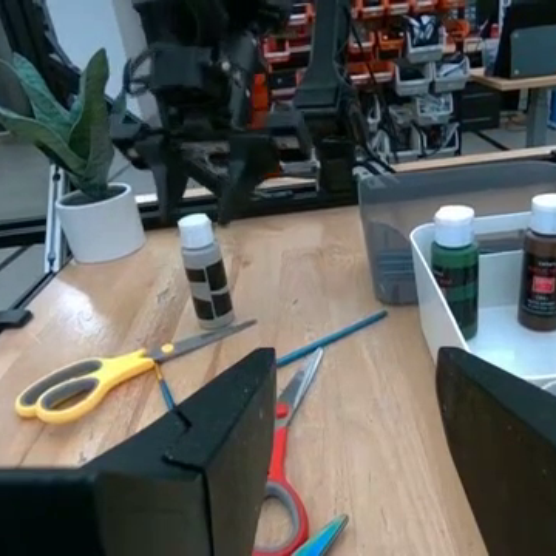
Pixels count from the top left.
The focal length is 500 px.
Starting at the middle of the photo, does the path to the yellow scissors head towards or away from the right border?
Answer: away from
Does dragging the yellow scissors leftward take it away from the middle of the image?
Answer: yes
